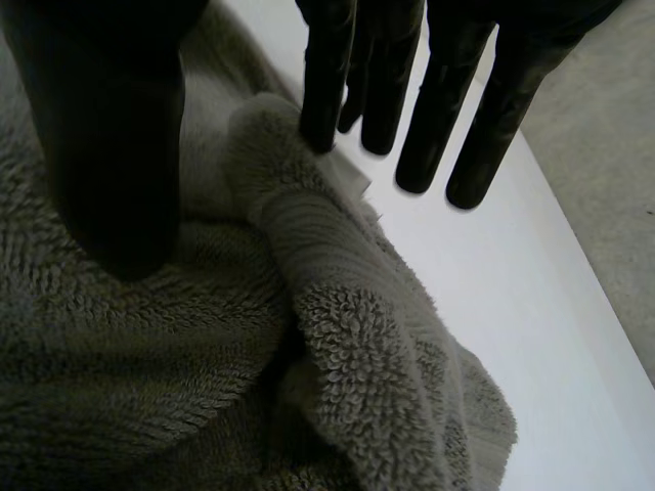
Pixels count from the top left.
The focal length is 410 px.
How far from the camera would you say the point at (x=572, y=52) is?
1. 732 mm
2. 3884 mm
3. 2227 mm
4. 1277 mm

1. 732 mm

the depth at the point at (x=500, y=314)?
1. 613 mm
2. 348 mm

2. 348 mm

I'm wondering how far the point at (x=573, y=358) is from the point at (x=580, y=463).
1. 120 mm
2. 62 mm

1. 120 mm

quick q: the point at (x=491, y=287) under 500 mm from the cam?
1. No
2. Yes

2. Yes

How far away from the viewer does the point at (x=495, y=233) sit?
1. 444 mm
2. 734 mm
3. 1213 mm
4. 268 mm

1. 444 mm

